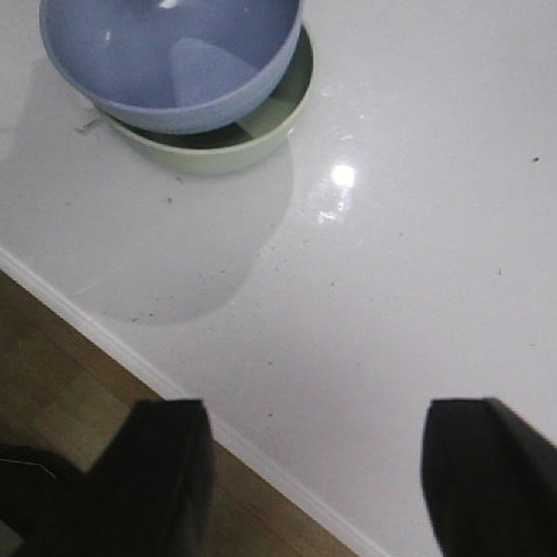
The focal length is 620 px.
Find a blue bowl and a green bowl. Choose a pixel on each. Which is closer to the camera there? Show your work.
Blue bowl: pixel (168, 53), depth ≈ 39.5 cm
Green bowl: pixel (220, 152), depth ≈ 33.7 cm
Depths: 33.7 < 39.5
Closer to the camera: green bowl
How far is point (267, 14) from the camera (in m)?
0.39
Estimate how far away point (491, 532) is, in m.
0.08
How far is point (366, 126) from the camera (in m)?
0.42
